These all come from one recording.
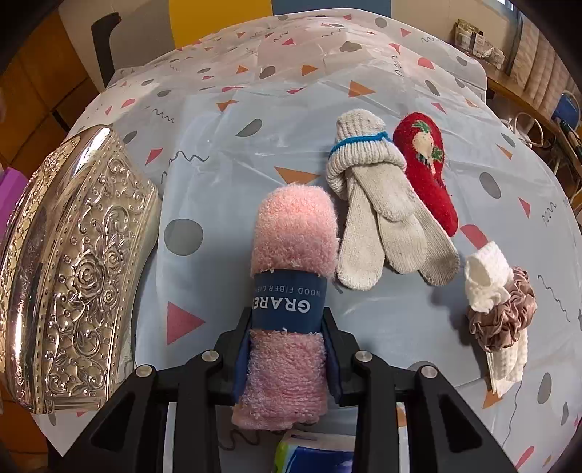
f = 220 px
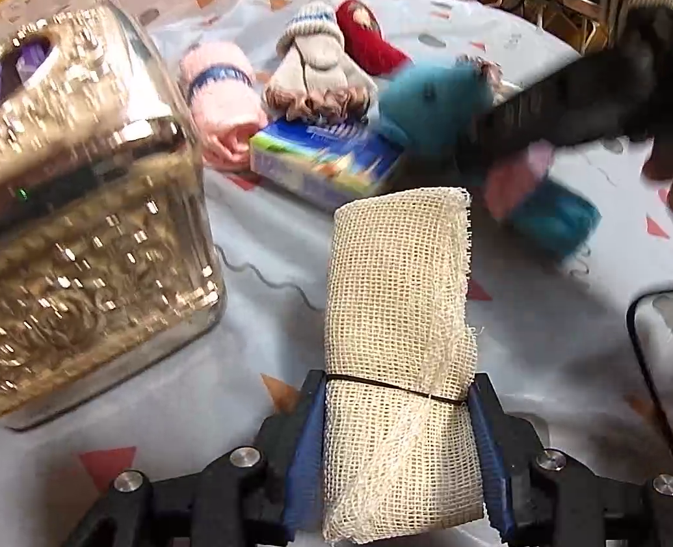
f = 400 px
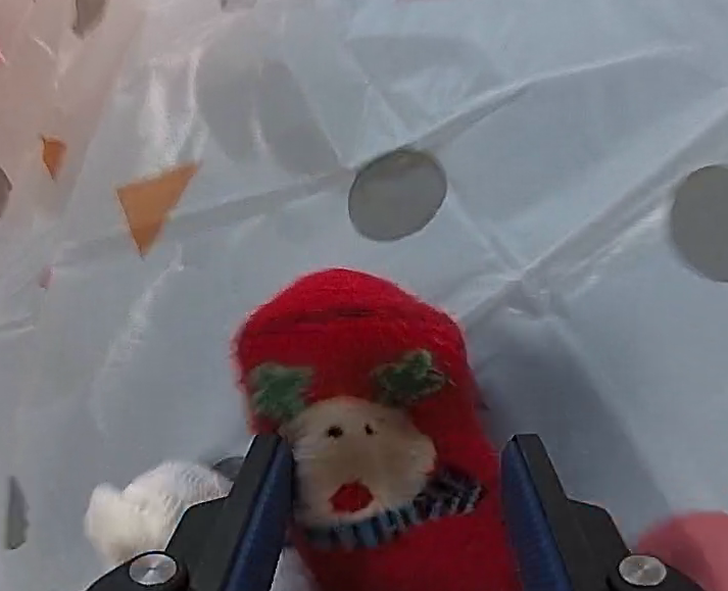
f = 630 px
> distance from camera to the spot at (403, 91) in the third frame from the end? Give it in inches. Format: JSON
{"answer_in": 7.3}
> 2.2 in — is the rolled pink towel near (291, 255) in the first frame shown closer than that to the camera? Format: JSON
{"answer": false}
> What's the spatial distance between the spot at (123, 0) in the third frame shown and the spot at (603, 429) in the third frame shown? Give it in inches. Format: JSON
{"answer_in": 9.0}
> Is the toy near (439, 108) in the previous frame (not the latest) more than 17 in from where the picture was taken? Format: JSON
{"answer": false}
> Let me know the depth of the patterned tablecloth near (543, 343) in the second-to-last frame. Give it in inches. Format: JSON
{"answer_in": 6.7}
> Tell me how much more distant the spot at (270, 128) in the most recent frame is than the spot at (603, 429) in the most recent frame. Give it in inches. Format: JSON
{"answer_in": 2.4}
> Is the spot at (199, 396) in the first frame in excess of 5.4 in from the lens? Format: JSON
{"answer": false}
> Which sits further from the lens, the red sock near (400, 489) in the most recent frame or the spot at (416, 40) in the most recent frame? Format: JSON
{"answer": "spot at (416, 40) in the most recent frame"}
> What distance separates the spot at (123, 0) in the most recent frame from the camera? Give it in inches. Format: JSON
{"answer_in": 8.6}
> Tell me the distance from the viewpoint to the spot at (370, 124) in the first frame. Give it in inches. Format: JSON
{"answer_in": 4.7}
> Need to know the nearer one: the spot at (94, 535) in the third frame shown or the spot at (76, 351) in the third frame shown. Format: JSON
{"answer": "spot at (94, 535) in the third frame shown"}
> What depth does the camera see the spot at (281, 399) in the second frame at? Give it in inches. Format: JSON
{"answer_in": 5.9}
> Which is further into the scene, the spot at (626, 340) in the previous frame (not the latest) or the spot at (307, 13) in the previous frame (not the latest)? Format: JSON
{"answer": "spot at (307, 13) in the previous frame (not the latest)"}
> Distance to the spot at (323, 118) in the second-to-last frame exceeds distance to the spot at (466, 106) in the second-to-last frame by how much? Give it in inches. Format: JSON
{"answer_in": 1.3}
